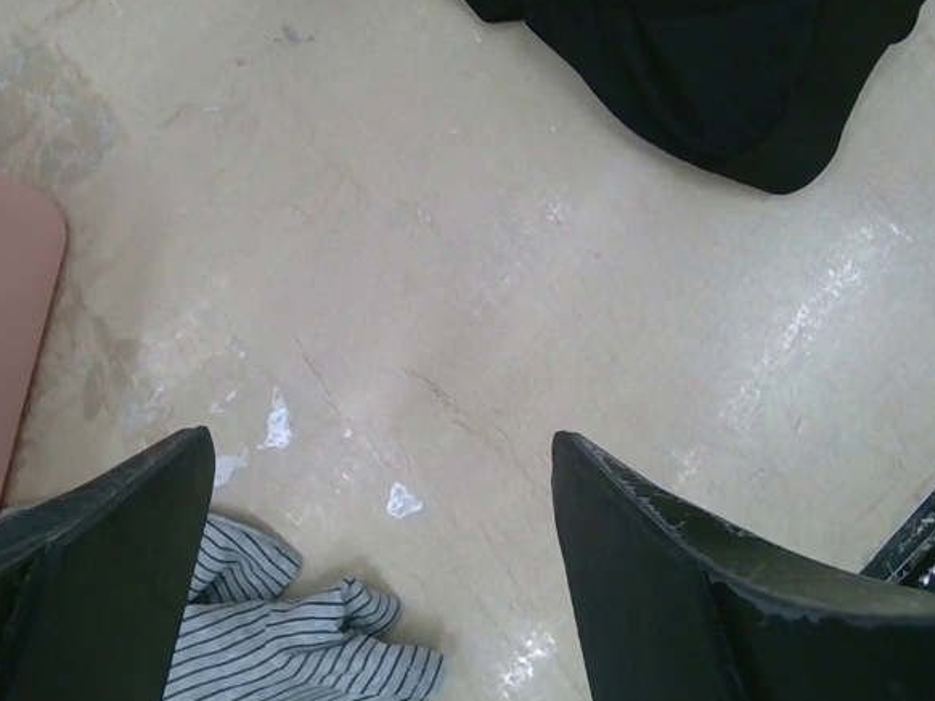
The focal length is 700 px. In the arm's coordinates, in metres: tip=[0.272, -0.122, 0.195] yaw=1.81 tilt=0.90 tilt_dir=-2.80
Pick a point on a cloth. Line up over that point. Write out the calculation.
Cloth: at (270, 656)
Going straight down, the gripper lands at: (441, 401)
Gap right in the image ≈ -0.071 m
Gap up in the image ≈ -0.111 m
Image right, in the arm's axes = (cos(yaw), sin(yaw)) = (cos(1.81), sin(1.81)) = (-0.237, 0.972)
Image up, in the arm's axes = (-sin(yaw), cos(yaw)) = (-0.972, -0.237)
Move = gap right × image right + gap up × image up = -0.071 × (-0.237, 0.972) + (-0.111) × (-0.972, -0.237) = (0.125, -0.043) m
Goal = tip + move = (0.272, -0.122) + (0.125, -0.043) = (0.397, -0.165) m
Distance to move = √(0.125² + (-0.043)²) = 0.132 m
Lined up before moving (within 0.02 m)? 0.132 ≥ 0.02, so no
